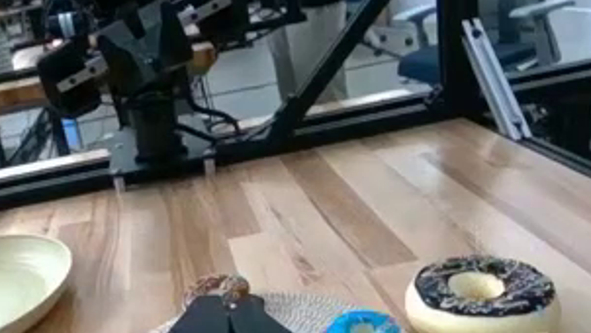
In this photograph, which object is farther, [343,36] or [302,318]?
[343,36]

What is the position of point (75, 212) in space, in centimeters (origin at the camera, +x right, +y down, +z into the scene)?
(-25.0, 5.1, 69.1)

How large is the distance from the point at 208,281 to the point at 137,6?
0.258m

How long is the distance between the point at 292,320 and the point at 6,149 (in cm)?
187.8

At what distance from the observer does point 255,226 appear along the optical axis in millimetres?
601

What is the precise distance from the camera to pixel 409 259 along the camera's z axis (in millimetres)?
511

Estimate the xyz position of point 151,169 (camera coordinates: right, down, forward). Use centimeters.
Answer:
(-17.2, 0.3, 74.2)

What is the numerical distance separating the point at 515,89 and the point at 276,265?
0.483 meters

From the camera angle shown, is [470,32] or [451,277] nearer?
[451,277]

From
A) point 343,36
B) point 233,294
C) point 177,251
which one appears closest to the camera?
point 233,294

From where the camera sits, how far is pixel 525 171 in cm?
65.3

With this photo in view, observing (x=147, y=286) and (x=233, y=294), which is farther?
(x=147, y=286)

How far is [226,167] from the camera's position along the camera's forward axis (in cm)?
77.3

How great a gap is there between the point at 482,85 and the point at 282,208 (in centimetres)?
30.7

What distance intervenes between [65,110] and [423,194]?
1.123 feet

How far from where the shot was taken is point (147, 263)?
55.2 centimetres

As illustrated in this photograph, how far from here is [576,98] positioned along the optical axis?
88.7cm

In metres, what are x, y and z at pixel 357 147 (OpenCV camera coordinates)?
(0.069, -0.021, 0.785)

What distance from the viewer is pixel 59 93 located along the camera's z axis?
0.546 m

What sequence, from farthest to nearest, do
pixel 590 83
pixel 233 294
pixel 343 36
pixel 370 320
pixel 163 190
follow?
pixel 590 83 > pixel 343 36 > pixel 163 190 > pixel 233 294 > pixel 370 320

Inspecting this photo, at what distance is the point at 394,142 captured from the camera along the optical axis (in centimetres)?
78.4

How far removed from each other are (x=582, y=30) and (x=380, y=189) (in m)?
3.279

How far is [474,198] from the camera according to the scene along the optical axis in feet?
1.990
